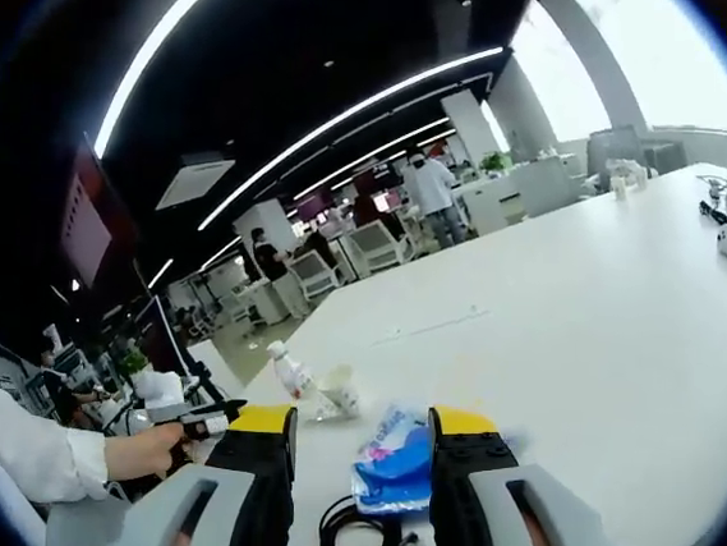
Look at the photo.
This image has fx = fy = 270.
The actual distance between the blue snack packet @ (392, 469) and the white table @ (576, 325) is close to 381 millimeters.
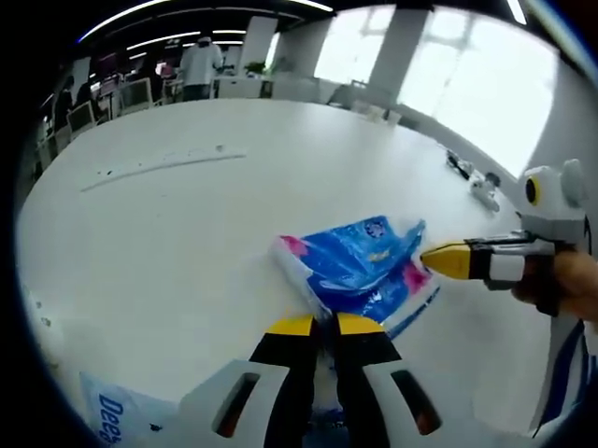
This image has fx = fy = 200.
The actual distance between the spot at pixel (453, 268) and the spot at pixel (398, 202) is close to 155 millimeters.
